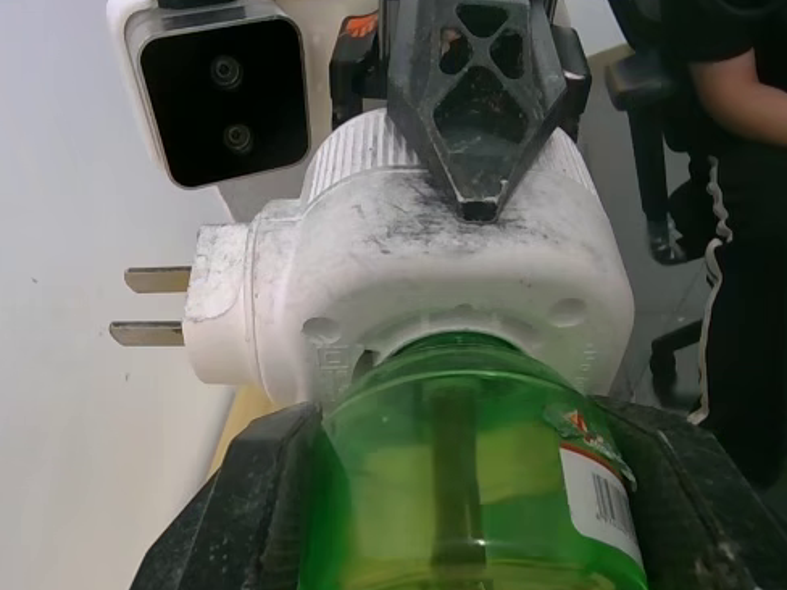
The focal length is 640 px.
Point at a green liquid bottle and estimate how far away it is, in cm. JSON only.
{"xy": [470, 535], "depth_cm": 6.5}
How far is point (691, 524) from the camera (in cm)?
6.6
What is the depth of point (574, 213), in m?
0.095
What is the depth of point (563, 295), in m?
0.092
